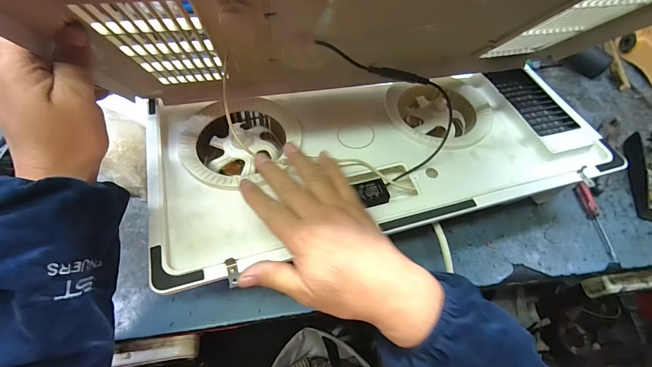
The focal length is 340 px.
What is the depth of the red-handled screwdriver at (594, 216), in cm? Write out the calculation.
Edge pixels: (578, 183), (616, 263)
Actual span parallel to the image plane ≈ 13.0 cm
Apparent span = √((616 − 578)² + (263 − 183)²) = 89 px
Depth = focal length × actual span / apparent span = 340 × 13.0 / 89 = 49.7 cm
